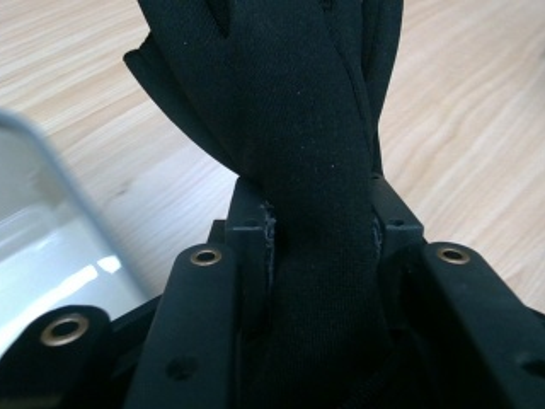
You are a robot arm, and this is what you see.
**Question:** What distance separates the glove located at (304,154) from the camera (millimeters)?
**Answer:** 87 millimeters

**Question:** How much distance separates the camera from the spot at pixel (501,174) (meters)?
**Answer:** 0.30 meters

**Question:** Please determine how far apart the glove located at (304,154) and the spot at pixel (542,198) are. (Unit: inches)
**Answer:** 12 inches

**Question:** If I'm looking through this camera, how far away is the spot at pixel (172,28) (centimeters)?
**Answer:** 9 centimeters

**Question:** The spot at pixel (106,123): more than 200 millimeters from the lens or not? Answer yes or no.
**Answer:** yes

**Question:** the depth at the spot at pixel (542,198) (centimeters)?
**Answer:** 30 centimeters

